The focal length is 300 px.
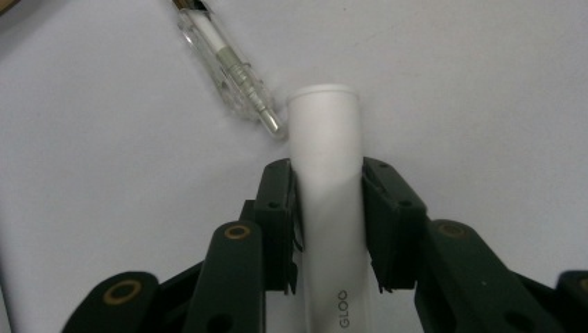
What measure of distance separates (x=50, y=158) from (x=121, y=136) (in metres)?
0.029

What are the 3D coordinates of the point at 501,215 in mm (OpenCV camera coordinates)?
(76, 18, 110)

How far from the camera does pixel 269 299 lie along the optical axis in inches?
3.97

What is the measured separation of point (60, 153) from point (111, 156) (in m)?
0.020

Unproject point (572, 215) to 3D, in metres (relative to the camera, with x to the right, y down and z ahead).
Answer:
(0.102, 0.018, 0.109)

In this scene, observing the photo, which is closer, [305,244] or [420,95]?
[305,244]

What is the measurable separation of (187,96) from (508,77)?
0.411 ft

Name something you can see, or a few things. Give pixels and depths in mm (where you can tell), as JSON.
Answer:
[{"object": "clear plastic pen", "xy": [229, 65]}, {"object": "white glue stick", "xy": [332, 229], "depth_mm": 77}]

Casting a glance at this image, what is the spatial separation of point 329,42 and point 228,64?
0.041 metres

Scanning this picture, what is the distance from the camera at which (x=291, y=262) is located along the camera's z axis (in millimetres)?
84

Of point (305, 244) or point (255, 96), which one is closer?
point (305, 244)

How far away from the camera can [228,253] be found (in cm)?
6.3

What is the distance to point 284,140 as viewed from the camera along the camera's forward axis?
0.375ft

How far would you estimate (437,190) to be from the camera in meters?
0.111

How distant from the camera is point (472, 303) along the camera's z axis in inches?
1.94

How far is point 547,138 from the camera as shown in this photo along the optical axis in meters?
0.113

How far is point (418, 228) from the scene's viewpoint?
0.070 metres
